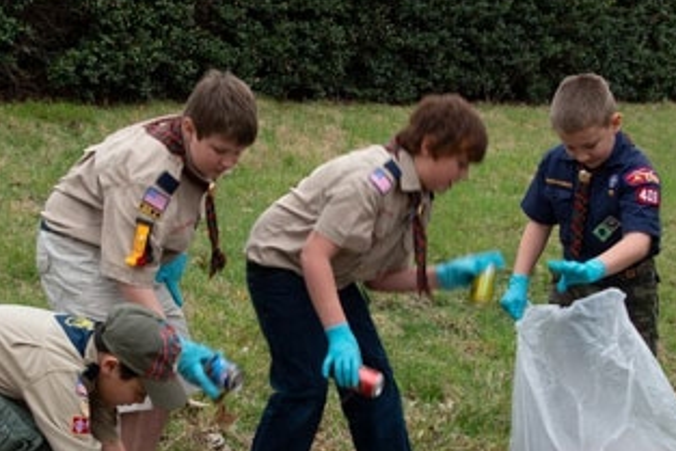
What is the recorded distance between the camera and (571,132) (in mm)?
3971

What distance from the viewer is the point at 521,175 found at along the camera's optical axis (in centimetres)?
1095

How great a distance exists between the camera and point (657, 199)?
4017 millimetres

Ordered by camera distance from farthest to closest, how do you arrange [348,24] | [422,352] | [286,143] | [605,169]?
[348,24], [286,143], [422,352], [605,169]

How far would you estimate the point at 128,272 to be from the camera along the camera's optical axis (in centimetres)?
336

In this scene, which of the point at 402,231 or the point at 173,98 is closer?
the point at 402,231

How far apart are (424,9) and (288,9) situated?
2.33 m

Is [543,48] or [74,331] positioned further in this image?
[543,48]

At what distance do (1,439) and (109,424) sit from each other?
311 millimetres

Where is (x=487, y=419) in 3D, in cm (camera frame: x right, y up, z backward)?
(68, -89, -492)

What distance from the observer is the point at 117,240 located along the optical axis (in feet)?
11.0

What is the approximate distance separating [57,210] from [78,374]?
82 centimetres

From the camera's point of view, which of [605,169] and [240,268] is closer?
[605,169]

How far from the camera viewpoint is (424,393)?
207 inches

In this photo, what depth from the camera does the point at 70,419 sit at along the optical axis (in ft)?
9.59

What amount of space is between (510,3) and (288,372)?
1231cm

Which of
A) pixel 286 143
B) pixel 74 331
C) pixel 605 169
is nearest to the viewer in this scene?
pixel 74 331

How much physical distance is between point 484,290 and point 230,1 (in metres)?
8.70

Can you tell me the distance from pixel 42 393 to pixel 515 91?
13.9m

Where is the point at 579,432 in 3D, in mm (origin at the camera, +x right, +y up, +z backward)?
(844, -725, -3783)

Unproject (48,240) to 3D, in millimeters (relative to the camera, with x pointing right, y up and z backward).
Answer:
(-977, -51, -3617)

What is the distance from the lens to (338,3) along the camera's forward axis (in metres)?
13.0

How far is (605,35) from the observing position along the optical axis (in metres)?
17.1
